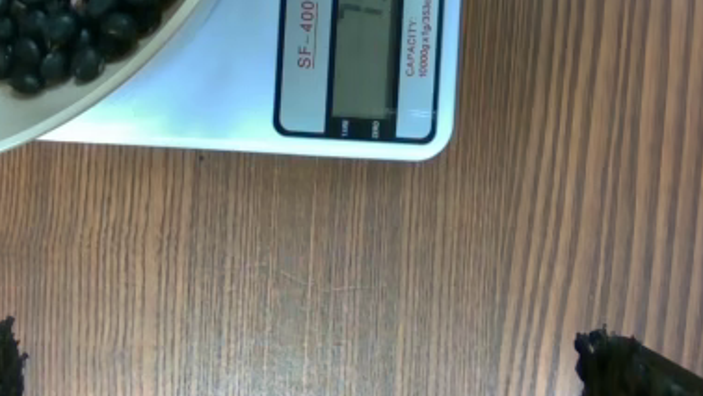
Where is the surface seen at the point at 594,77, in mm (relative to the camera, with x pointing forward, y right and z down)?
(225, 90, -45)

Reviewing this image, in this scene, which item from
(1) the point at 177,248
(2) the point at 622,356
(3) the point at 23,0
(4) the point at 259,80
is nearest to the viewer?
(2) the point at 622,356

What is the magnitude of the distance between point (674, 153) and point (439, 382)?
0.123m

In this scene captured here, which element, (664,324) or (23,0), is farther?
(664,324)

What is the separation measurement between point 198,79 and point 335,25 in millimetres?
49

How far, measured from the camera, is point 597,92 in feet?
0.742

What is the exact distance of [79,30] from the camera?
0.535ft

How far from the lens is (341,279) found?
8.92 inches

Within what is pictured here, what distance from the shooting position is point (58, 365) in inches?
8.71

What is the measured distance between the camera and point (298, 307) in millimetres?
226

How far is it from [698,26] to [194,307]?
214 mm

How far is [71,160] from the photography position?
0.212 metres

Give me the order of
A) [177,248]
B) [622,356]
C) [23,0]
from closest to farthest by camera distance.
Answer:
[622,356], [23,0], [177,248]

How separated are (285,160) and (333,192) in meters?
0.021

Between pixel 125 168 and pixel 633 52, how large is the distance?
0.192 meters

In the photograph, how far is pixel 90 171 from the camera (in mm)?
213

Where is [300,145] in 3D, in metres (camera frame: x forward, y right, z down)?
(0.199, -0.017, -0.017)

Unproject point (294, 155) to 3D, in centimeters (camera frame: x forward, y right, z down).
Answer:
(20.0, -1.9, -1.4)

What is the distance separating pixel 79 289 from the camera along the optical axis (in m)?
0.218

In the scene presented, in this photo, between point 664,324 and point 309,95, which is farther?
point 664,324

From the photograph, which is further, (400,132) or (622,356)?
(400,132)

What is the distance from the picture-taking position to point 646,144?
0.755 ft

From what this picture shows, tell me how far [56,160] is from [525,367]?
0.190 meters
